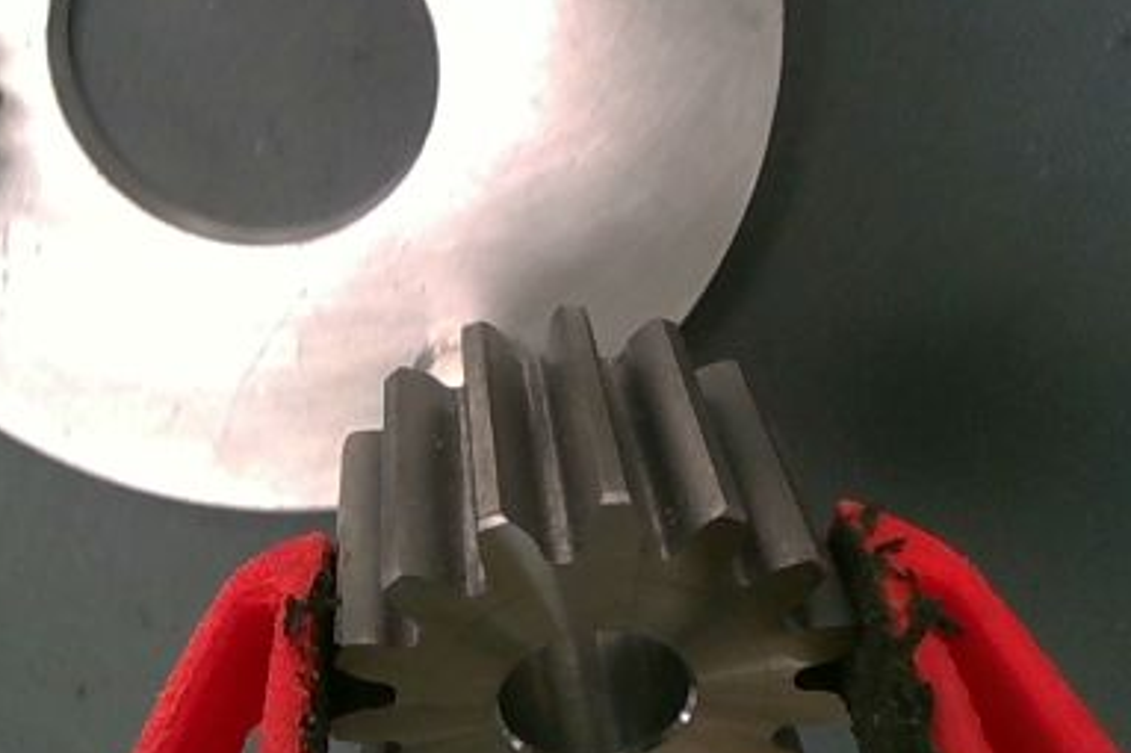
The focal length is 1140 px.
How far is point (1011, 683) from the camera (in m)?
0.073
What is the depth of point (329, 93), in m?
0.153
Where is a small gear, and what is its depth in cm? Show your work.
Position in the image: (595, 606)
Edge pixels: (341, 581), (834, 581)
Size in the image = 834 - 341 = 493 px
Actual size ≈ 3.7 cm
Depth = focal length * actual size / size in the image = 1140 * 3.7 / 493 = 8.6 cm
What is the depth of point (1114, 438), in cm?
17.4
